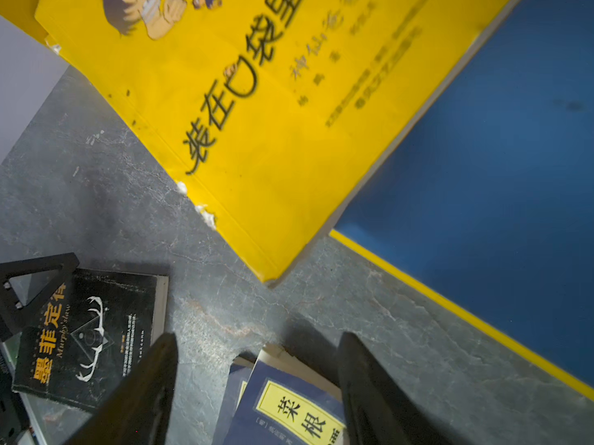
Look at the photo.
The black book at (95, 332) lies roughly 32 cm from the fingertips.
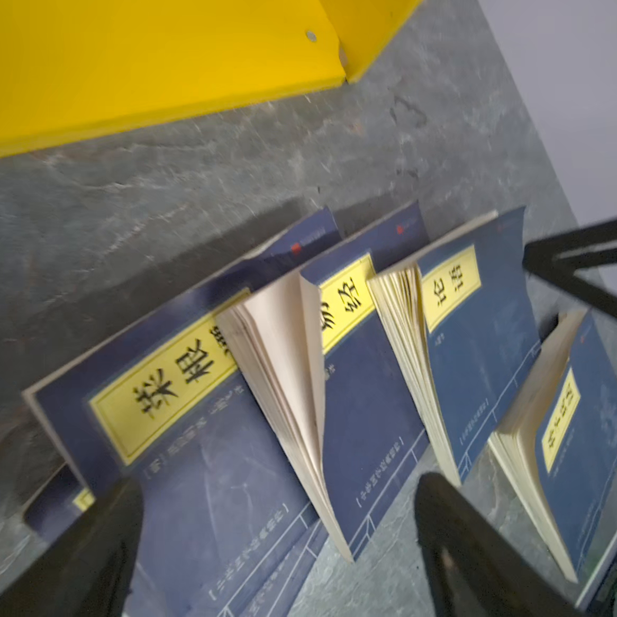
The navy book at (148, 410) lies roughly 8 cm from the fingertips.
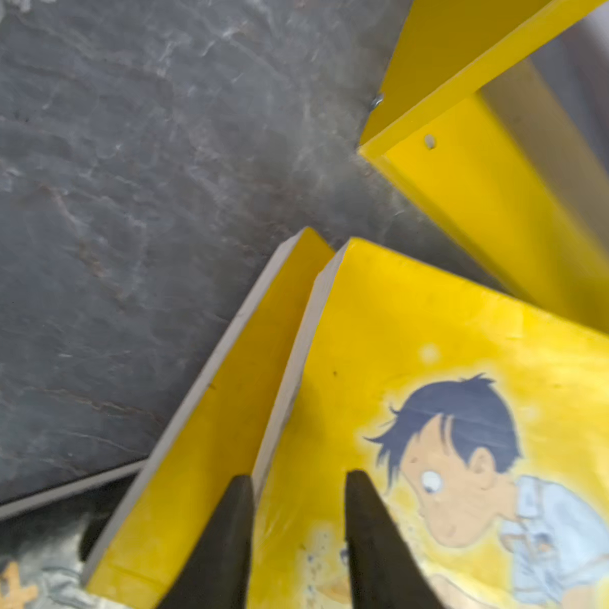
The yellow cartoon book at (568, 466) lies roughly 11 cm from the fingertips.
